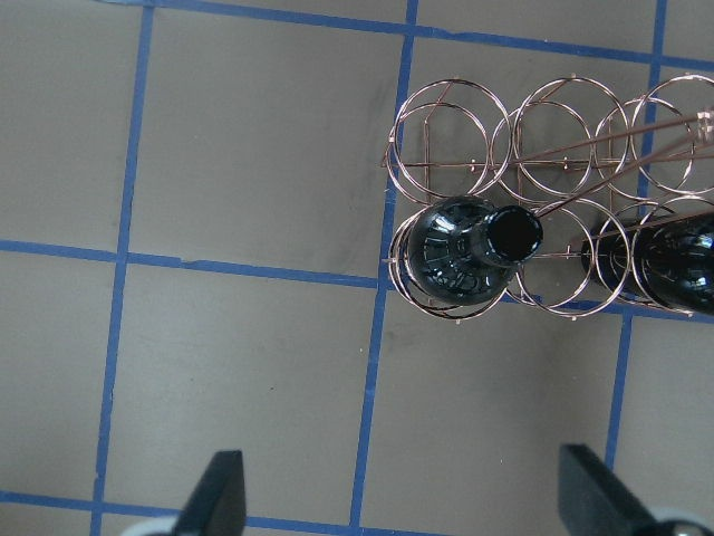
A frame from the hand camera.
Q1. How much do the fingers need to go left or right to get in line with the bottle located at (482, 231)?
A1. 4.4 centimeters right, approximately.

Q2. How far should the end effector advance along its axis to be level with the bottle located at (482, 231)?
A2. The bottle located at (482, 231) is 8.3 centimeters ahead.

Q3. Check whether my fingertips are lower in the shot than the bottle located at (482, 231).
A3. Yes.

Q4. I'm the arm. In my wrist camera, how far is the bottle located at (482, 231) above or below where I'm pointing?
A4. Looks like 6.8 centimeters up.

